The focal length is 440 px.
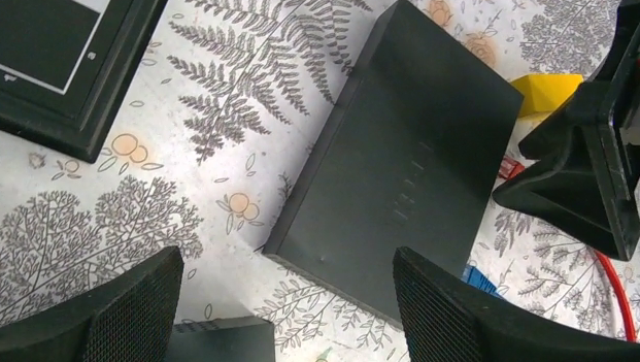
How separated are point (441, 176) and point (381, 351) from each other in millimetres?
100

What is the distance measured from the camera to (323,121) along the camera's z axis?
0.807 feet

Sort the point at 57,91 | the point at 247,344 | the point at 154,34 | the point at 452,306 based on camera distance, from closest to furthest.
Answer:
the point at 452,306 < the point at 57,91 < the point at 247,344 < the point at 154,34

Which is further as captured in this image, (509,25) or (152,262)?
(509,25)

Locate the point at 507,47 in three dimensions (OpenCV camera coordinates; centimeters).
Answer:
(12.9, -9.2, 31.5)

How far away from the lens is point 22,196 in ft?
0.59

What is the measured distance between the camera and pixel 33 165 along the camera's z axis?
18.3 cm

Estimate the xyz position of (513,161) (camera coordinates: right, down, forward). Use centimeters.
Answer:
(12.6, -1.3, 29.7)

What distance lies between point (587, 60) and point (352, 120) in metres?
0.24

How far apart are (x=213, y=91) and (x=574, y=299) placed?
0.895 feet

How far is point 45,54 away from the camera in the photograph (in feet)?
0.52

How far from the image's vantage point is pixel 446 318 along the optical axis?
10.1 centimetres

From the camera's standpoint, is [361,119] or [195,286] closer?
[195,286]

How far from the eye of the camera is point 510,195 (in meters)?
0.26

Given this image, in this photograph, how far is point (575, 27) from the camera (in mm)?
349

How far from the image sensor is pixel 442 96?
0.815 feet

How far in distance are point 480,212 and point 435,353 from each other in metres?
0.15

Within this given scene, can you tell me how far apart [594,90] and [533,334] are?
0.14 meters

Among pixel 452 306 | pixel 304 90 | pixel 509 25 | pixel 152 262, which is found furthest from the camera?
pixel 509 25

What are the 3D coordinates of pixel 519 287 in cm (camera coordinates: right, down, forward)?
(12.8, 6.8, 28.8)

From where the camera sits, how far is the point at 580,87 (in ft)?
0.59

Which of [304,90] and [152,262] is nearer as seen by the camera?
[152,262]

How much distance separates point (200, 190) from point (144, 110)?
0.05 m
